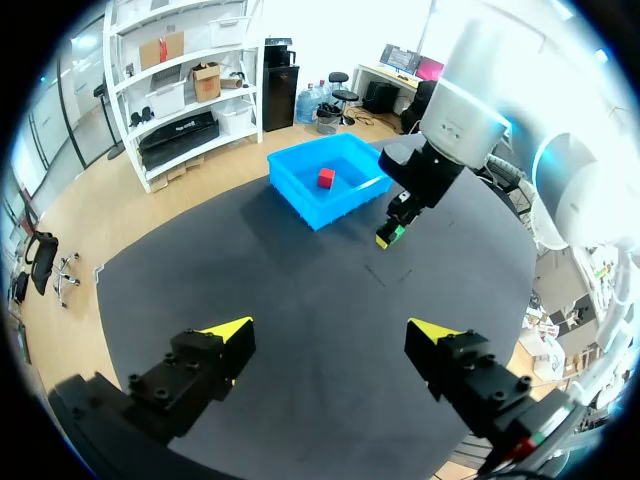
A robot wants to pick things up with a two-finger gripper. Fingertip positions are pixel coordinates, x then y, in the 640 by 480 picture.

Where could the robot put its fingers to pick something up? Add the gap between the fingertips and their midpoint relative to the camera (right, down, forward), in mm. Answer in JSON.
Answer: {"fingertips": [[313, 180], [336, 185]], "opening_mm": 51, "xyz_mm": [-9, -132, 438]}

